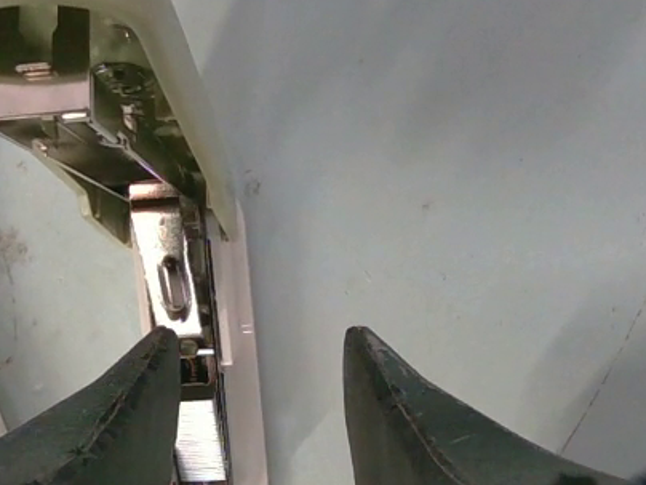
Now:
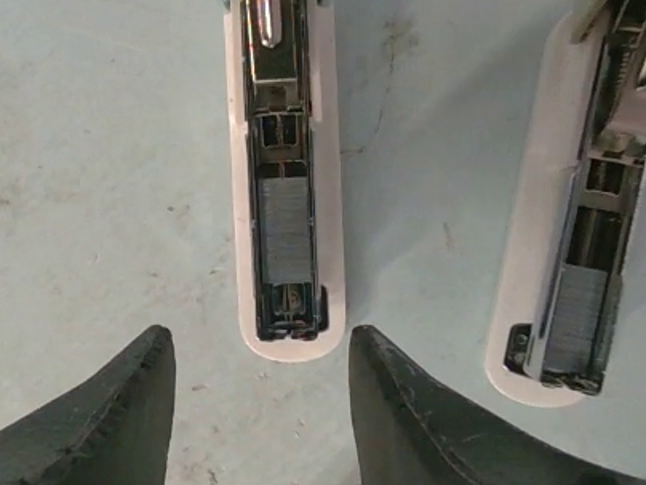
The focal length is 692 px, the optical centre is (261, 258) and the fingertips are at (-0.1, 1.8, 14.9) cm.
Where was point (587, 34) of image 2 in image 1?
[122, 236]
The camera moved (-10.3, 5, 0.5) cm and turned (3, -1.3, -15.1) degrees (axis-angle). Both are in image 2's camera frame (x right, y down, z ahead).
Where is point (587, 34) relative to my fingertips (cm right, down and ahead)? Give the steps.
Match in image 1: (122, 236)
Lens distortion: small
With the camera's turn undone = (122, 236) rotated by (-3, 1.3, 15.1) degrees = (144, 239)
Shift in x = 144 − 587 = -443 px
Pixels from centre = 144 − 261 = -117 px
Depth = (focal length × move right − pixels from centre × move ahead) / shift = (692 × (-10.3) − (-117) × 0.5) / (-443) = (-7127.6 − (-58.5)) / (-443) = -7069.1 / (-443) = 16.0 cm
Right of the camera = (x − centre x) × depth / focal length = (587 − 261) × 16.0 / 692 = 7.5 cm
Down from the camera = (y − centre y) × depth / focal length = (34 − 258) × 16.0 / 692 = -5.2 cm
From the fingertips = (right, down, depth) − fingertips = (7.5, -5.2, 16.0) − (-0.1, 1.8, 14.9) = (7.6, -7.0, 1.1) cm
Is that point where the fingertips would close? no
